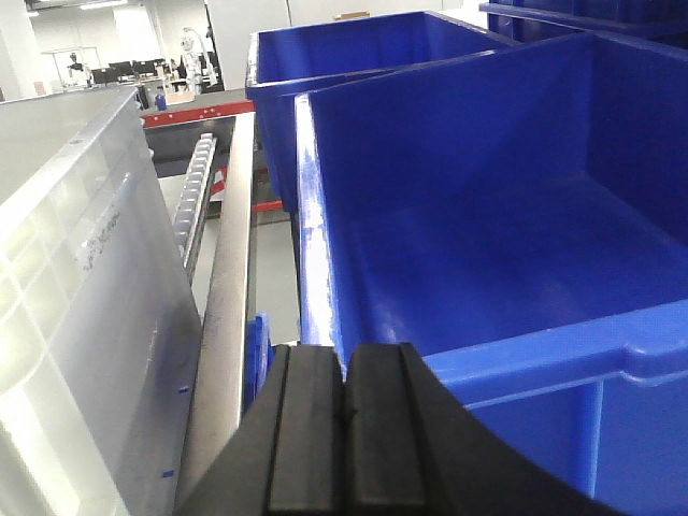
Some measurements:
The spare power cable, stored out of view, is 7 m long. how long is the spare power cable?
7 m
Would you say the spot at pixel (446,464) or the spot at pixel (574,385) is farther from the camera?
The spot at pixel (574,385).
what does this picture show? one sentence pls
A dark gripper in front of an empty blue plastic bin, with metal rails and a pale container to the left in an indoor workspace.
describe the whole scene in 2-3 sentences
A large, empty blue plastic bin fills the right side, with more blue bins behind it. On the left are a pale container side and a long metal rail, and dark gripper fingers reach in from the bottom. The background looks like a bright indoor workspace with white walls and some equipment.
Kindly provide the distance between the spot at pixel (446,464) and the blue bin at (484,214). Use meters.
~0.56 meters.
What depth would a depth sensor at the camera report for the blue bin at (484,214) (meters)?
~0.61 meters.
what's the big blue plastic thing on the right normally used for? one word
Storage
